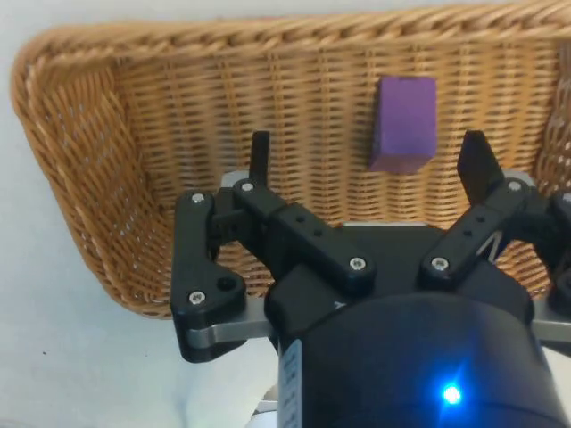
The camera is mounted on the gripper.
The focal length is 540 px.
1. What's the as-the-crow-flies distance from the surface at x=393, y=78 to the surface at x=63, y=135 (millimetres)? Roughly is fine. Spell it out.
One hundred seventy-one millimetres.
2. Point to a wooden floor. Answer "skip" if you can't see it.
skip
3. Give the pixel coordinates of the basket floor. Answer "skip" if you can't see it.
x=205, y=116
